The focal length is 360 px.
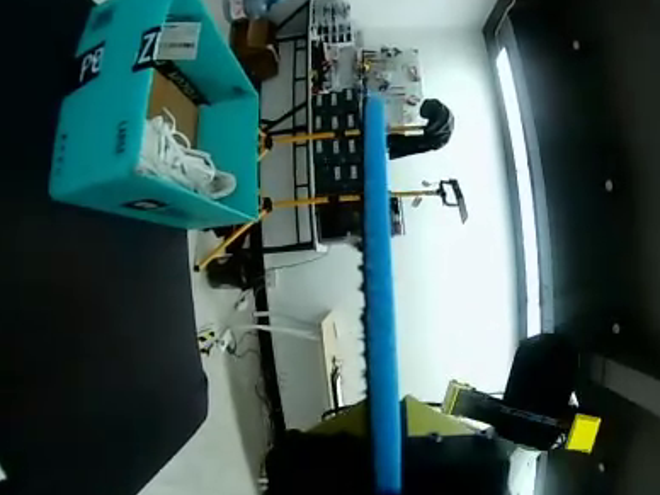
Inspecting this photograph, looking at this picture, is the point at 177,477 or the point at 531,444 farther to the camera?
the point at 177,477

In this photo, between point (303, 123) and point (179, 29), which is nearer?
point (179, 29)

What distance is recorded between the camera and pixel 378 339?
0.263 ft

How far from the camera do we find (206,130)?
0.72 m

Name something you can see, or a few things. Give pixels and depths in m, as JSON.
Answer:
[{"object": "insole", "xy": [378, 281], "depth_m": 0.084}]

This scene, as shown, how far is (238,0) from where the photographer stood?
2.52m

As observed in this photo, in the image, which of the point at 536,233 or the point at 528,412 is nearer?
the point at 528,412

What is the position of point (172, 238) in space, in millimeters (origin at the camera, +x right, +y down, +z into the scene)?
(-302, -20, 640)

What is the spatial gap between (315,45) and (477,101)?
168.3cm

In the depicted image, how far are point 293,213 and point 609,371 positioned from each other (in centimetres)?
311.2

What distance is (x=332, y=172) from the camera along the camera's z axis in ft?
9.18

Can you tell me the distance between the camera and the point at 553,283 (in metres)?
2.74

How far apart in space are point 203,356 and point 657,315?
11.182ft

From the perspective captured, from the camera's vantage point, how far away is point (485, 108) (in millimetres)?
3183

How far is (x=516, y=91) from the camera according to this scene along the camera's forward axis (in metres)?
2.75

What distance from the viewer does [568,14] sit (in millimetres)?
2528

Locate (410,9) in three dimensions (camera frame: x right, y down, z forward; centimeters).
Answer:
(70.5, -242.4, 297.5)

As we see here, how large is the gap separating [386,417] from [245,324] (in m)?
3.03
